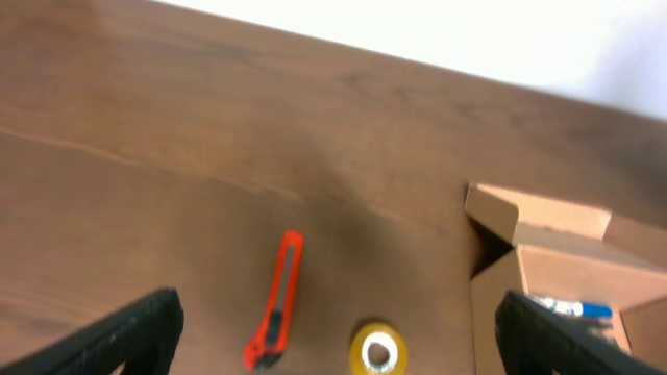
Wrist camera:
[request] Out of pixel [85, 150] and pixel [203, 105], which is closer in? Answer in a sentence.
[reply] In the depth comparison of pixel [85, 150] and pixel [203, 105], the closer one is pixel [85, 150].
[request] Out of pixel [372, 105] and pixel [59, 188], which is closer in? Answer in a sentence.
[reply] In the depth comparison of pixel [372, 105] and pixel [59, 188], the closer one is pixel [59, 188].
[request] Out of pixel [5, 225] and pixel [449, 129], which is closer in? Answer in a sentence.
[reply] In the depth comparison of pixel [5, 225] and pixel [449, 129], the closer one is pixel [5, 225].
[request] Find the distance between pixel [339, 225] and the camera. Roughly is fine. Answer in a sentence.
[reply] The distance from the camera to pixel [339, 225] is 42cm.
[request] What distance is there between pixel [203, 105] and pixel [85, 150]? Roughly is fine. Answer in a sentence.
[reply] The Euclidean distance from pixel [203, 105] to pixel [85, 150] measures 16cm.
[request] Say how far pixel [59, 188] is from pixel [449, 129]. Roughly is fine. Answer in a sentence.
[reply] In the real scene, pixel [59, 188] and pixel [449, 129] are separated by 53cm, point to point.
